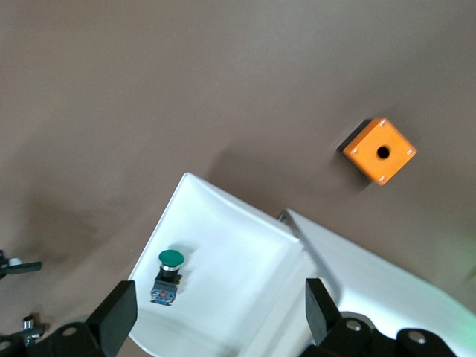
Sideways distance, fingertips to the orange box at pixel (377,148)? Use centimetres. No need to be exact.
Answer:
About 23 cm right, I think.
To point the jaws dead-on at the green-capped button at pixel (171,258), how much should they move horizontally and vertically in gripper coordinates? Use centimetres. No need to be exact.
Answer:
Move 9 cm left and 9 cm down.
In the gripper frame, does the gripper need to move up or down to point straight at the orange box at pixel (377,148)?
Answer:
Shift up.
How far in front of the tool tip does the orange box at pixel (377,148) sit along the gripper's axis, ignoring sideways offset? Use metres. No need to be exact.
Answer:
0.29 m more.
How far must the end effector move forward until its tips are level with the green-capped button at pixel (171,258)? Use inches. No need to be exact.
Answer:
10 in along the approach axis.
